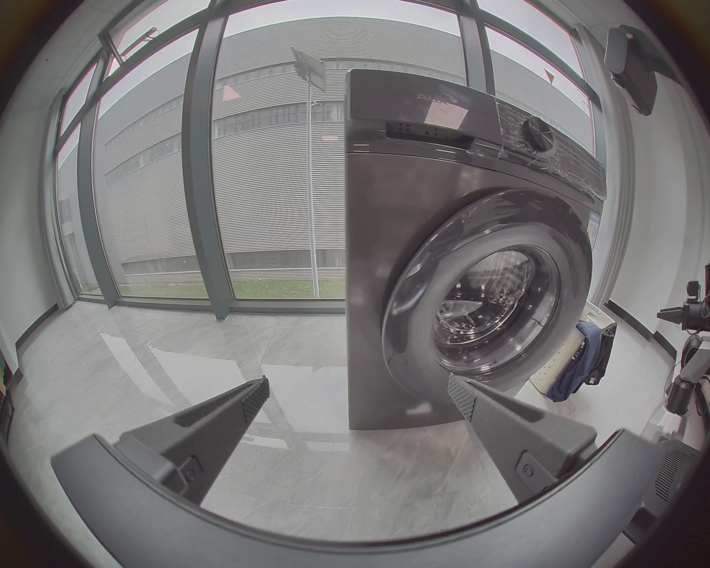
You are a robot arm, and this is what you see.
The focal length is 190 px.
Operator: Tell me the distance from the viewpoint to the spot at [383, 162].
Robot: 218 mm
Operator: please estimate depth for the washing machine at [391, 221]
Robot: 253 mm
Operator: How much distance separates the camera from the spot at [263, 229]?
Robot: 980 mm
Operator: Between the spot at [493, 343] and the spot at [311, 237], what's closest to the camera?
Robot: the spot at [493, 343]
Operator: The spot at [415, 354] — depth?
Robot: 329 mm
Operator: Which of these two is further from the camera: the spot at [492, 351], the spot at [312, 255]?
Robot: the spot at [312, 255]
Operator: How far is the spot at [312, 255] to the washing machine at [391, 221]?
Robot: 858 mm
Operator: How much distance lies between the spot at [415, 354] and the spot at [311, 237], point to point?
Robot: 857 mm
